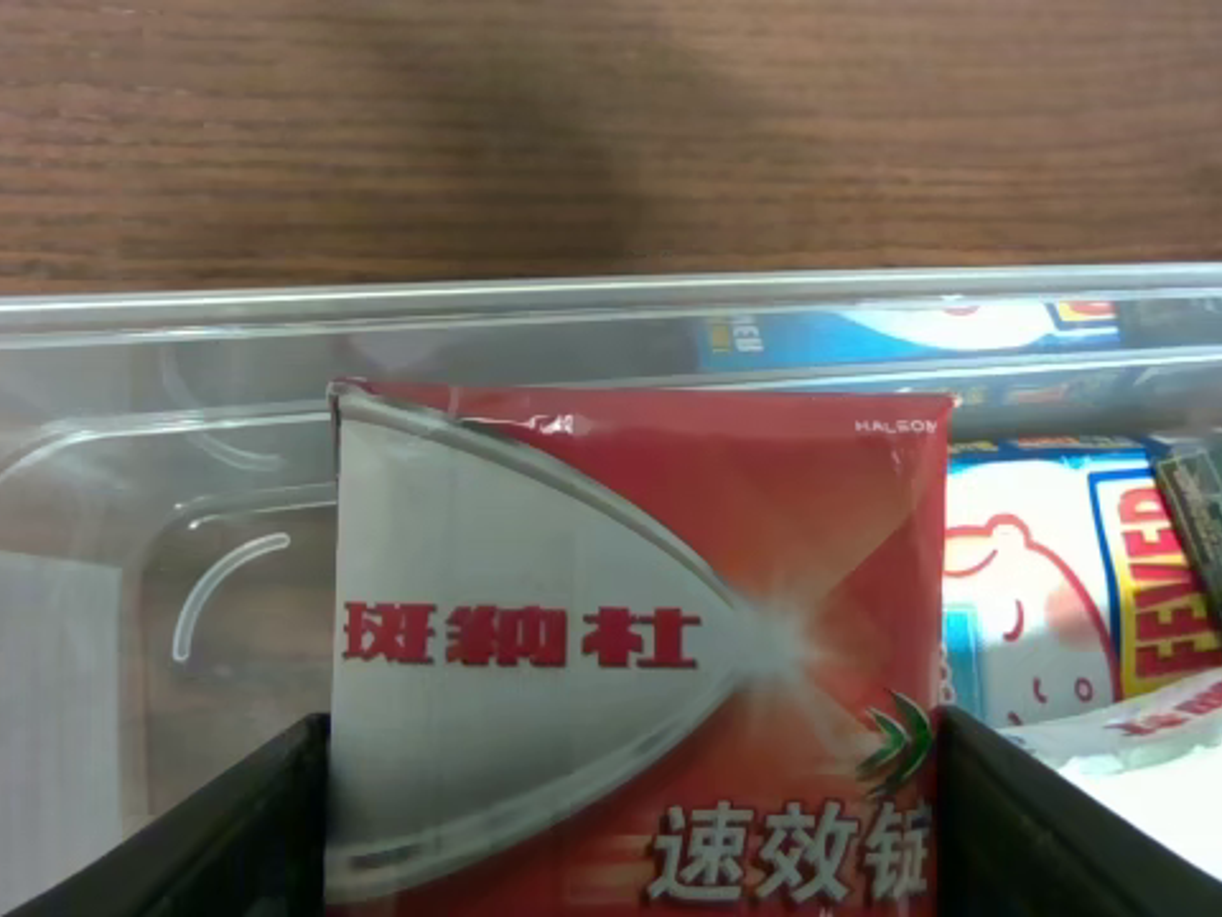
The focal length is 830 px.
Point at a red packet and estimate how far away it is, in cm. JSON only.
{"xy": [637, 635], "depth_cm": 8.1}
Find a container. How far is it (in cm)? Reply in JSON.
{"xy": [105, 689], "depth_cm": 16.0}
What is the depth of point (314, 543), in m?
0.174
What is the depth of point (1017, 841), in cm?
7.2
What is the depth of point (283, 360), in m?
0.098
